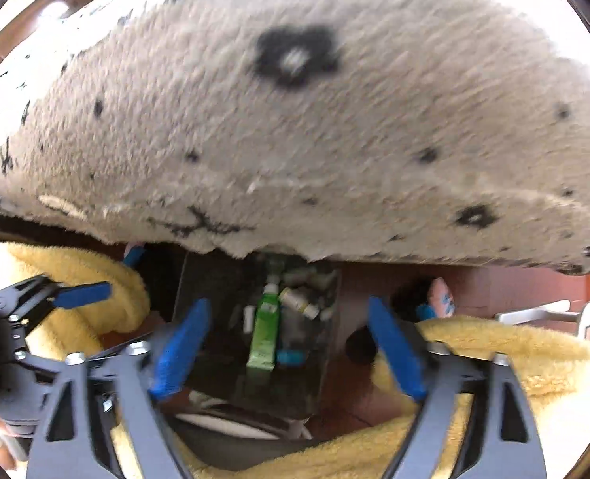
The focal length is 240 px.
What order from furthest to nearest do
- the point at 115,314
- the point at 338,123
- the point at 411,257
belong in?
1. the point at 115,314
2. the point at 411,257
3. the point at 338,123

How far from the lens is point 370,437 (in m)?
0.163

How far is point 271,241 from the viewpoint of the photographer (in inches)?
7.56

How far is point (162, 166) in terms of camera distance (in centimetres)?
11.3

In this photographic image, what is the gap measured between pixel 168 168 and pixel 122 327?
1.211ft

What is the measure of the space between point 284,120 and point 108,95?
8.8 cm

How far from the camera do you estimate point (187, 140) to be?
95mm

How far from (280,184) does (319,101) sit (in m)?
0.050

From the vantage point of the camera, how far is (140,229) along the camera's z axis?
0.207 metres

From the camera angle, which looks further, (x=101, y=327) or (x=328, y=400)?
(x=328, y=400)

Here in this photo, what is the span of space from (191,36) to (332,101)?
0.194 ft

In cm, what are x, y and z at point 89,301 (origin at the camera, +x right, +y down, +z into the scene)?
(-17.4, 5.4, 14.8)

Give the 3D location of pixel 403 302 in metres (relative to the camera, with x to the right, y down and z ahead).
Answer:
(0.201, 0.117, 0.407)

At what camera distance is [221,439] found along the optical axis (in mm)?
235

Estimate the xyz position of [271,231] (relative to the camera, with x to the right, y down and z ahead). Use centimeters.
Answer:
(-1.6, -0.6, 17.0)

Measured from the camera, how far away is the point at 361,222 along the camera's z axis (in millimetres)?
140

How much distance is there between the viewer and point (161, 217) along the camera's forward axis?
17.5 centimetres

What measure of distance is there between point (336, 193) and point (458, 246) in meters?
0.107

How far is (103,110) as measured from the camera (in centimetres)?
8.0

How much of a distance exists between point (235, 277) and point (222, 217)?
1.024 ft

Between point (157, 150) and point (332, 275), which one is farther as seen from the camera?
point (332, 275)

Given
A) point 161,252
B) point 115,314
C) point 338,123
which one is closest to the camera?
point 338,123

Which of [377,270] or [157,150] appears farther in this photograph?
[377,270]
